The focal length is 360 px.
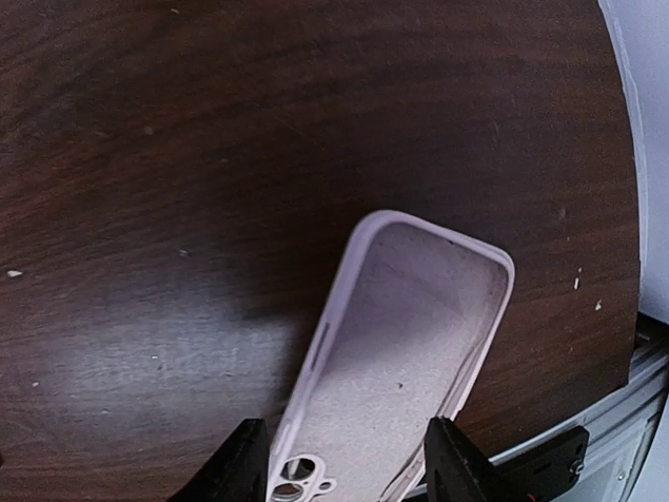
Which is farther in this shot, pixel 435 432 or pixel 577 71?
pixel 577 71

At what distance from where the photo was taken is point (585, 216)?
0.549 feet

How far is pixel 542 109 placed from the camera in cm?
15.4

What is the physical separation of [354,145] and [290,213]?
0.039 metres

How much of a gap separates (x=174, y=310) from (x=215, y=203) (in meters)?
0.051

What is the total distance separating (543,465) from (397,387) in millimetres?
159

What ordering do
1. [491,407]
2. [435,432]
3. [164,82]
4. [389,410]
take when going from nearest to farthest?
1. [435,432]
2. [164,82]
3. [389,410]
4. [491,407]

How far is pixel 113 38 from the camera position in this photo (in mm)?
122

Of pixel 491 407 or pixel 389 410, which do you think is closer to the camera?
pixel 389 410

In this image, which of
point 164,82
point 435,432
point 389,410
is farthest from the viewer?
point 389,410

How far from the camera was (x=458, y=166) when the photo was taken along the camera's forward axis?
0.153 m

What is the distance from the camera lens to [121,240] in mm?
139

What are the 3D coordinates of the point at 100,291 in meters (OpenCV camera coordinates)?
(-0.108, 0.019, 0.141)

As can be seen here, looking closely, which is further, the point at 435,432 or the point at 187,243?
the point at 187,243

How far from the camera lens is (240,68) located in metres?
0.133

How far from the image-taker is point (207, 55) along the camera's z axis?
0.130 m

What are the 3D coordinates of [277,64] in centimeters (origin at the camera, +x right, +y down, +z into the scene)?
(-2.4, -7.8, 13.5)

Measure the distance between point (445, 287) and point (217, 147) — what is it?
11.1 centimetres

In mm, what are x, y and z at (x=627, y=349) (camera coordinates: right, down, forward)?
(213, 72, 192)

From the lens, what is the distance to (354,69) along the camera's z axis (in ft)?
0.458

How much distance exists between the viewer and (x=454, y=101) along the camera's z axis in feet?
0.484

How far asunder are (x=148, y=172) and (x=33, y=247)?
0.247 feet

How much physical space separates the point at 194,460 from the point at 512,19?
290 mm
